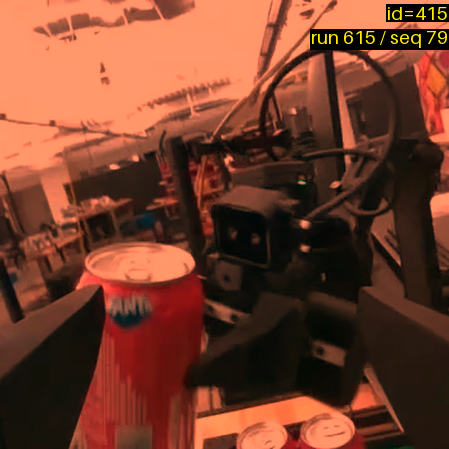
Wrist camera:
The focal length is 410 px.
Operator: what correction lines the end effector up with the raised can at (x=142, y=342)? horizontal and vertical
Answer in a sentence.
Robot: Jog 0.033 meters left and 0.053 meters down.
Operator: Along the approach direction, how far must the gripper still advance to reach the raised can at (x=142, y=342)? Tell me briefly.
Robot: 0.057 meters forward.
